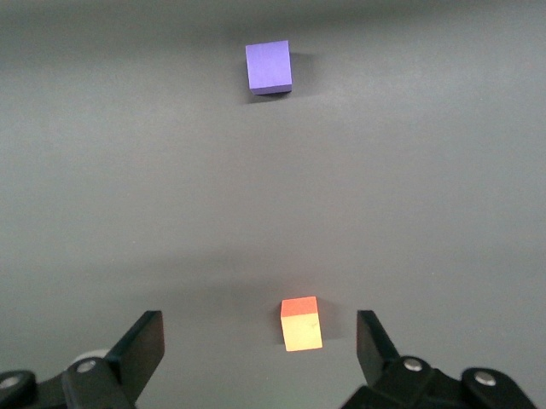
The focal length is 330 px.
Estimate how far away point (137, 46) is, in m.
0.530
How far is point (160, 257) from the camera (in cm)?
59.1
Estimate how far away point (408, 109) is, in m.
0.523
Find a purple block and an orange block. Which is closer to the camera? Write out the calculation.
Purple block: pixel (268, 59), depth: about 46.3 cm
Orange block: pixel (300, 323), depth: about 53.3 cm
Compare the depths: 46.3 < 53.3
Closer to the camera: purple block
